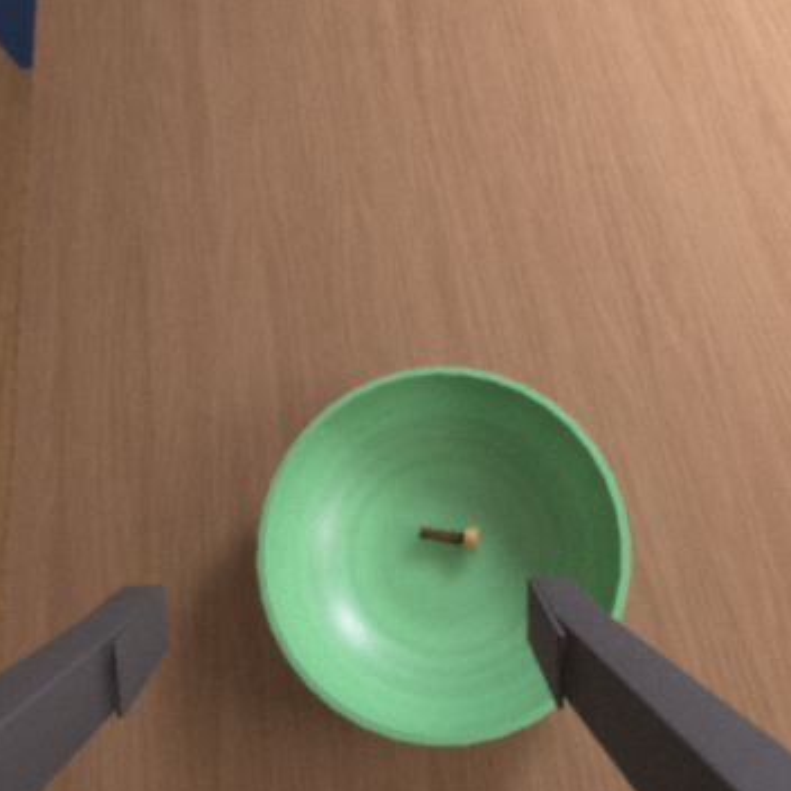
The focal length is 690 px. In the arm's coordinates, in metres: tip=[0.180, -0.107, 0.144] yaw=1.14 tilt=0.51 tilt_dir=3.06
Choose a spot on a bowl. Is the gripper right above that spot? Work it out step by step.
Bowl: pixel (428, 601)
Going straight down, the gripper lands at: (431, 629)
Error right in the image ≈ -0.001 m
Error up in the image ≈ 0.013 m
Image right, in the arm's axes = (cos(yaw), sin(yaw)) = (cos(1.14), sin(1.14)) = (0.418, 0.909)
Image up, in the arm's axes = (-sin(yaw), cos(yaw)) = (-0.909, 0.418)
Move = error right · image right + error up · image up = -0.001 · (0.418, 0.909) + 0.013 · (-0.909, 0.418) = (-0.012, 0.005) m
Goal = tip + move = (0.180, -0.107) + (-0.012, 0.005) = (0.168, -0.102) m
Length of the move = √((-0.012)² + 0.005²) = 0.013 m
Lined up (within 0.02 m)? 0.013 < 0.02, so yes
